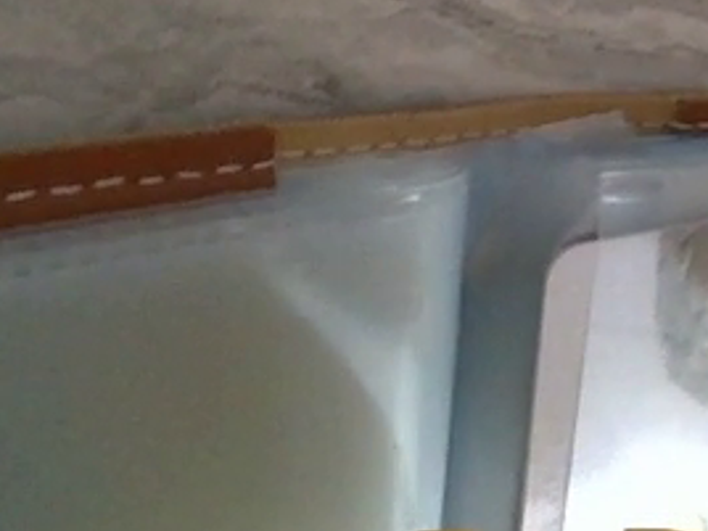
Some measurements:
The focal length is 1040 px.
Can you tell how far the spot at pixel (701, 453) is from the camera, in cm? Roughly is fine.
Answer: ~11 cm
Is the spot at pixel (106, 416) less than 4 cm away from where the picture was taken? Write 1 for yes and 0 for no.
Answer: 0
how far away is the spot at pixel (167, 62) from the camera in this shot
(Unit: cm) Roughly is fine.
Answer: ~9 cm
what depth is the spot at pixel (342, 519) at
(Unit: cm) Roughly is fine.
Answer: ~10 cm
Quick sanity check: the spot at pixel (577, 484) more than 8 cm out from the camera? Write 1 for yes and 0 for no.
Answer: 1
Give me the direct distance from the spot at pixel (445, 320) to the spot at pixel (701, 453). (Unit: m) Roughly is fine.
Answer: ~0.03 m
